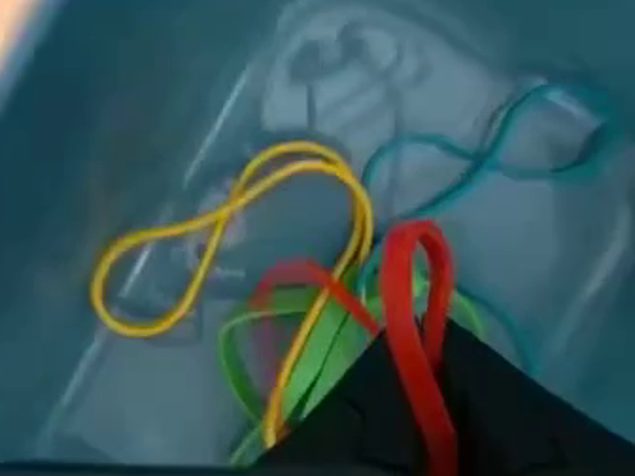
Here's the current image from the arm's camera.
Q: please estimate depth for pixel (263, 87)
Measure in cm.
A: 15.0 cm
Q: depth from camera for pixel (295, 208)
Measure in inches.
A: 6.1 in
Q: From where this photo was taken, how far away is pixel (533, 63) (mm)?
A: 150 mm
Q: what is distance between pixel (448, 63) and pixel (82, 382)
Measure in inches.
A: 4.8 in
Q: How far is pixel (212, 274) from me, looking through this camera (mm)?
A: 154 mm
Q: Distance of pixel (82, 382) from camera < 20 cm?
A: yes
